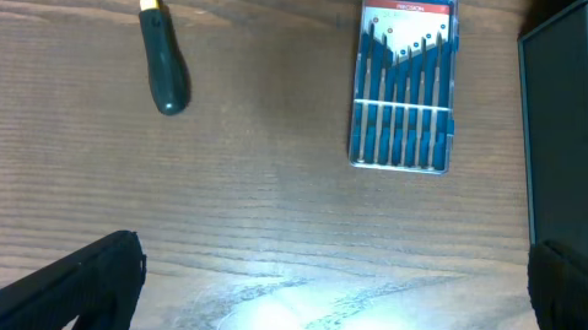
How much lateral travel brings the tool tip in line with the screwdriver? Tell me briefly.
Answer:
I'd say 4.6 inches left.
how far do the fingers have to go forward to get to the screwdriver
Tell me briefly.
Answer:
About 7.2 inches along the axis.
